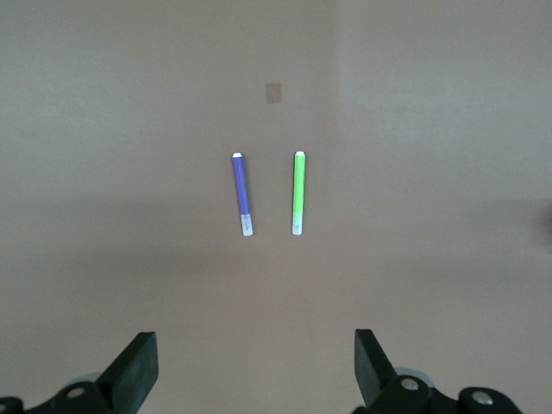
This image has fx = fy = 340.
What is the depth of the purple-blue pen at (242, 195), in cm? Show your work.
Real span ≈ 13.5 cm
Endpoints: (237, 152), (247, 235)
Span in pixels = √((247 - 237)² + (235 - 152)²) = 84 px
Distance = focal length · real span / span in pixels = 340 · 13.5 / 84 = 54.6 cm
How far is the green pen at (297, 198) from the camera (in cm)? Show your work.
Real span ≈ 13.4 cm
Endpoints: (296, 235), (300, 151)
Span in pixels = √((300 - 296)² + (235 - 151)²) = 84 px
Distance = focal length · real span / span in pixels = 340 · 13.4 / 84 = 54.2 cm
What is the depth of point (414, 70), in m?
0.507
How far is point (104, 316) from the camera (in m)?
0.574
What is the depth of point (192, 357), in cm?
58.8
